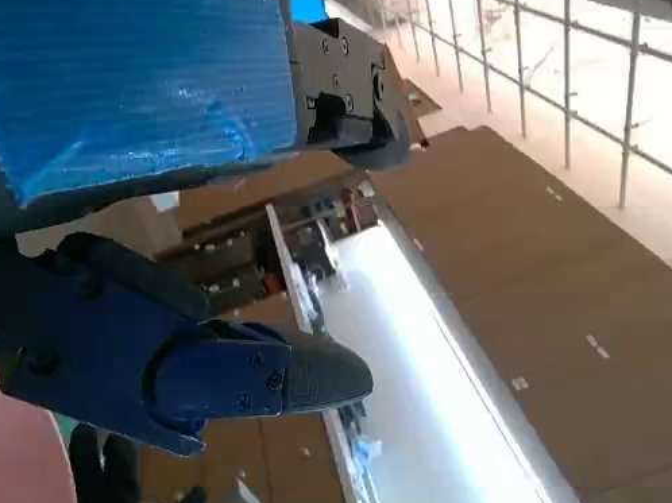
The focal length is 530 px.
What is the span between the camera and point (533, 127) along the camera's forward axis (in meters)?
3.76

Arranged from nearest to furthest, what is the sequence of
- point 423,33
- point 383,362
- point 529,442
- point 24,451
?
point 24,451, point 529,442, point 383,362, point 423,33

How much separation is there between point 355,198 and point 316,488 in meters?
2.20

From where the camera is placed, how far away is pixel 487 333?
2226 mm

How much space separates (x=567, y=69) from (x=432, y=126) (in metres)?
1.11

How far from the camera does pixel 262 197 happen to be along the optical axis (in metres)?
3.63

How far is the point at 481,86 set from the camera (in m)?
4.33

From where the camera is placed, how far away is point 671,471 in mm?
1628

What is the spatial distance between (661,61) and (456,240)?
4.545 feet

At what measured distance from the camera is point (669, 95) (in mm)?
2766

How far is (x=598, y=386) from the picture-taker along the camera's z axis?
190.1cm

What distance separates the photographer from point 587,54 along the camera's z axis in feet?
10.49

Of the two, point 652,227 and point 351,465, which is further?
point 652,227

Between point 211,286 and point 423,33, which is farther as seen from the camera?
point 423,33

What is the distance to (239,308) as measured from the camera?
9.103ft

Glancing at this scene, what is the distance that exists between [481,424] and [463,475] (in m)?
0.24

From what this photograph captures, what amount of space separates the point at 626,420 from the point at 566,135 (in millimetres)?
2117

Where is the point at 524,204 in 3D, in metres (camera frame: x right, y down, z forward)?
(0.972, -0.245, 2.799)

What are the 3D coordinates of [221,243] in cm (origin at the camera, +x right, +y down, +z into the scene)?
(-72.7, -5.2, 333.2)

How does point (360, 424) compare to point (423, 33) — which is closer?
point (360, 424)

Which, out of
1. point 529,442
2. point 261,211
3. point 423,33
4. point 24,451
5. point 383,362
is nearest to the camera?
point 24,451

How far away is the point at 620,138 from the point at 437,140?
3.471ft

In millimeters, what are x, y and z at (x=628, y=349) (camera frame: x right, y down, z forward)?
(1064, 360, 1981)
